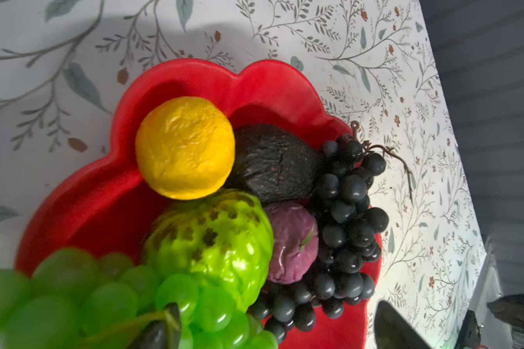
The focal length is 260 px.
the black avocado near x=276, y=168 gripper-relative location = Right by 3 mm, up by 4 mm and forward by 103 mm
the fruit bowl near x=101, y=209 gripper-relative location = Left by 86 mm, up by 11 mm and forward by 49 mm
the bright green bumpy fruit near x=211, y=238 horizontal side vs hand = Left
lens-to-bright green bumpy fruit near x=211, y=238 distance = 132 mm
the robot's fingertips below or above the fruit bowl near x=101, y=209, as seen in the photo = Below
